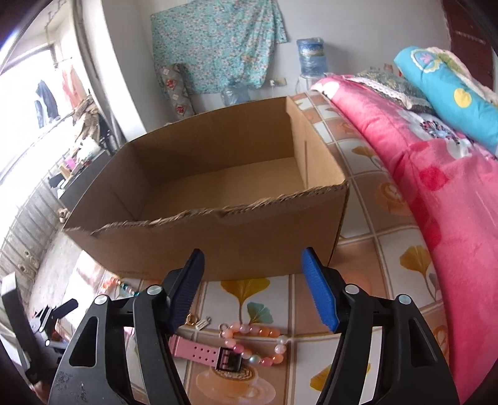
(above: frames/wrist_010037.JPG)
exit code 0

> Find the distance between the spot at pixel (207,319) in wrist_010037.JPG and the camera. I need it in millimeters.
161 millimeters.
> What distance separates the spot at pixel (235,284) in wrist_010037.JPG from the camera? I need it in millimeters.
184 millimeters.
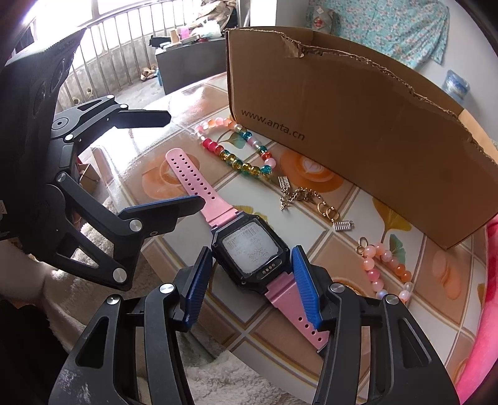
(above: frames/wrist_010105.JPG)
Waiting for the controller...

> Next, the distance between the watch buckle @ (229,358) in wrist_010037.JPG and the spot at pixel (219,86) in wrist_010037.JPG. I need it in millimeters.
2075 millimeters.
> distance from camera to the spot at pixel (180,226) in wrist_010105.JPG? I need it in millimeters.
143 millimeters.
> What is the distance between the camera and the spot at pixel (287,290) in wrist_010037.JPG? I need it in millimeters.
169 millimeters.
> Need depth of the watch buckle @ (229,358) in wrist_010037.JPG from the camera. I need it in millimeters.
130 millimeters.
